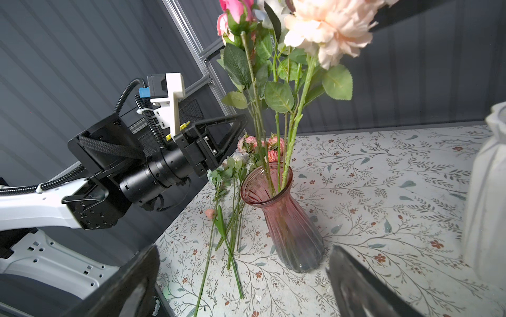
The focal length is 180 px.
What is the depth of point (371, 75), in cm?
53.1
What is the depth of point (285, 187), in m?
0.28
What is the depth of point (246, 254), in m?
0.47
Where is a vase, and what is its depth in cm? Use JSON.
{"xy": [297, 240], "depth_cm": 33.2}
